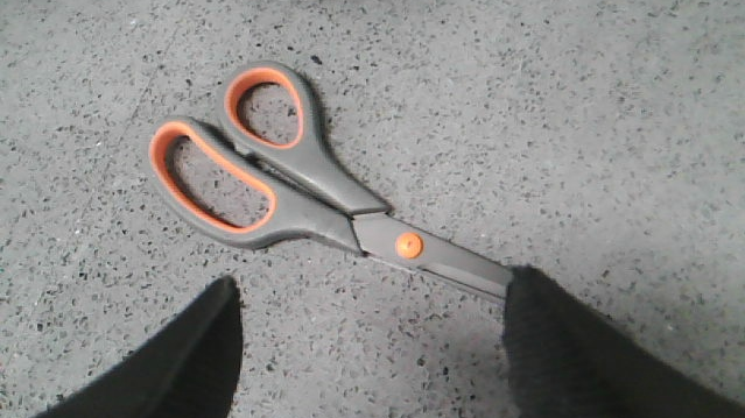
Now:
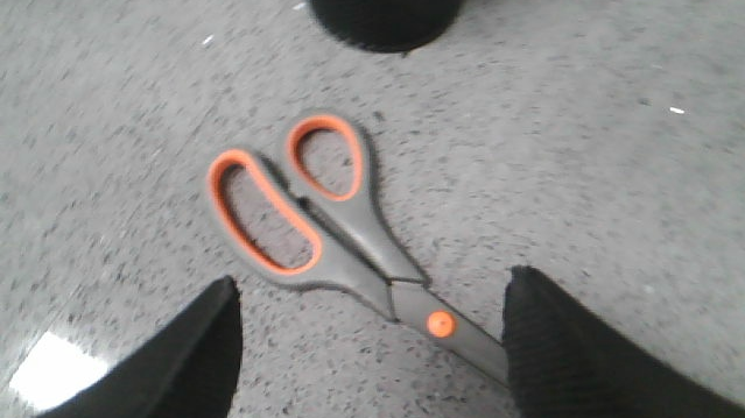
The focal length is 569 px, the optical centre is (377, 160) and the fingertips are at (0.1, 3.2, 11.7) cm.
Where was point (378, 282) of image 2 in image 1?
[339, 219]
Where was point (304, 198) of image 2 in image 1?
[252, 155]
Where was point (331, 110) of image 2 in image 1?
[267, 62]
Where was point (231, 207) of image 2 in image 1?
[182, 181]
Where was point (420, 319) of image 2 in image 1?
[388, 246]
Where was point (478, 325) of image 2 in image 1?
[448, 240]
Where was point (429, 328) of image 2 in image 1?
[399, 253]
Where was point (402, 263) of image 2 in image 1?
[362, 196]
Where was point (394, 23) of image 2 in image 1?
out of view
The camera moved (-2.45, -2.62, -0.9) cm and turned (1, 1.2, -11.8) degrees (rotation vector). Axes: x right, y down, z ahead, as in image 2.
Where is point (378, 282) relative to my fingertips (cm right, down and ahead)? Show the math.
Same point in image 1: (339, 219)
Lens distortion: small
Without the rotation = (339, 219) rotated by (-1, -1.2, 11.8) degrees = (315, 219)
Shift in x = 315 - 378 = -63 px
Pixels from centre = 315 - 377 = -62 px
Depth = (focal length * move right - pixels from centre * move ahead) / shift = (569 * (-2.45) - (-62) * (-0.9)) / (-63) = (-1394.05 - 55.8) / (-63) = -1449.85 / (-63) = 23.0 cm
Right of the camera = (x - centre x) * depth / focal length = (378 - 377) * 23.0 / 569 = 0.0 cm
Down from the camera = (y - centre y) * depth / focal length = (282 - 160) * 23.0 / 569 = 4.9 cm
From the fingertips = (right, down, depth) - fingertips = (0.0, 4.9, 23.0) - (0.1, 3.2, 11.7) = (-0.1, 1.7, 11.3) cm
Between the fingers? no
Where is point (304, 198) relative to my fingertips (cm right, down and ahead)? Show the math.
Same point in image 1: (252, 155)
Lens distortion: small
Without the rotation = (252, 155) rotated by (-1, -1.2, 11.8) degrees = (242, 138)
Shift in x = 242 - 304 = -62 px
Pixels from centre = 242 - 377 = -135 px
Depth = (focal length * move right - pixels from centre * move ahead) / shift = (569 * (-2.45) - (-135) * (-0.9)) / (-62) = (-1394.05 - 121.5) / (-62) = -1515.55 / (-62) = 24.4 cm
Right of the camera = (x - centre x) * depth / focal length = (304 - 377) * 24.4 / 569 = -3.1 cm
Down from the camera = (y - centre y) * depth / focal length = (198 - 160) * 24.4 / 569 = 1.6 cm
From the fingertips = (right, down, depth) - fingertips = (-3.1, 1.6, 24.4) - (0.1, 3.2, 11.7) = (-3.2, -1.6, 12.7) cm
Between the fingers? no
